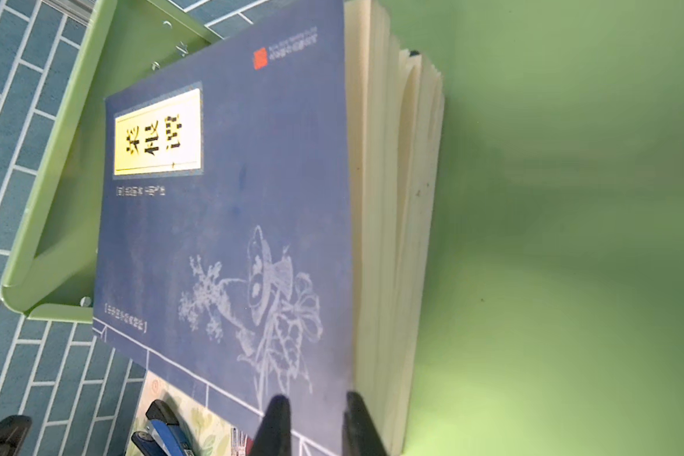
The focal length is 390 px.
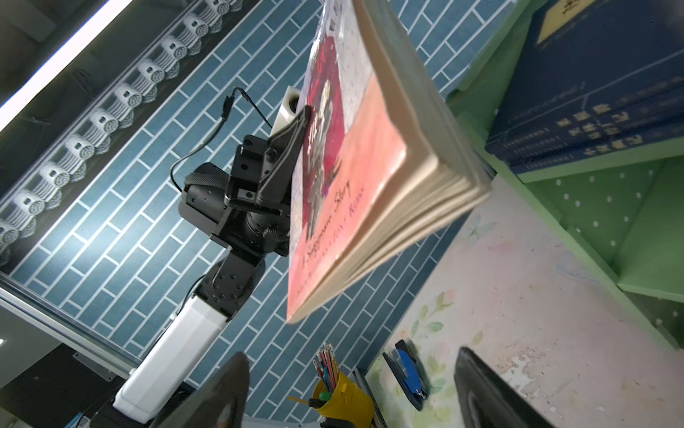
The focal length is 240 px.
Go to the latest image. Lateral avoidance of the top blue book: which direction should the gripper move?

left

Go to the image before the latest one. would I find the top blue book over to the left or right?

left

